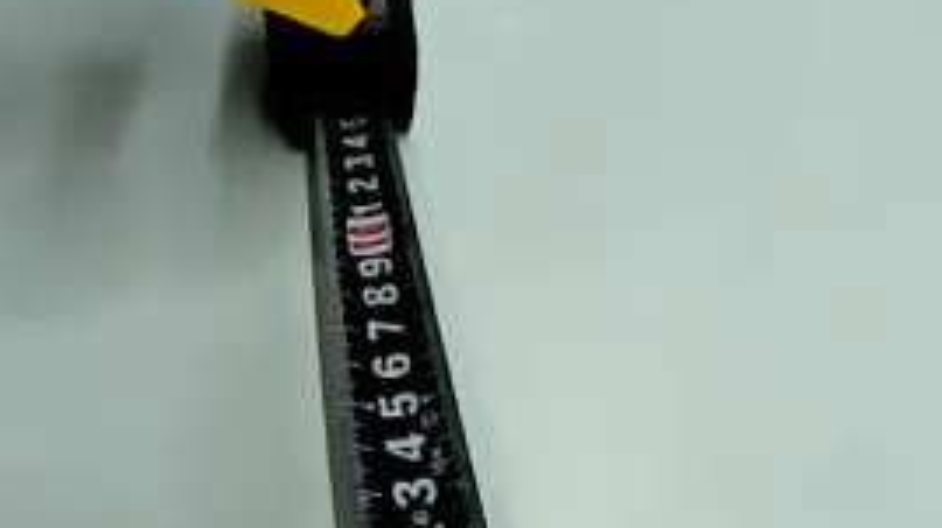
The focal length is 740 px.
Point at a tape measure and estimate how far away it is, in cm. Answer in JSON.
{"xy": [411, 505], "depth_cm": 12.5}
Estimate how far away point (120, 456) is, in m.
0.153
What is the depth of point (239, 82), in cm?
26.2
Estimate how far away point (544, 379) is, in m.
0.168
